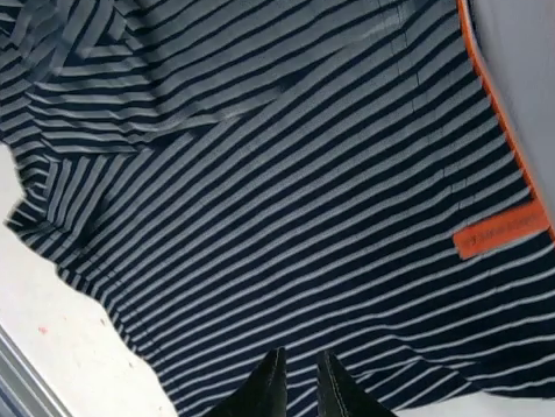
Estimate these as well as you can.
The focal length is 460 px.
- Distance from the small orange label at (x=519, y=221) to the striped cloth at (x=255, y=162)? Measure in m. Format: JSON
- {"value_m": 0.103}
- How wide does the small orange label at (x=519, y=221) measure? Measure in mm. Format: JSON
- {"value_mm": 10}
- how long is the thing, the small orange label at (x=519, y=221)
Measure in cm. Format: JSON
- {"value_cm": 3.1}
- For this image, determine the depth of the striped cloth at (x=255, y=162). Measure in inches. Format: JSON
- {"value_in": 7.5}
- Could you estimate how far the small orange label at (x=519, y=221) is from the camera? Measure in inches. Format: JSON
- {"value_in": 6.0}
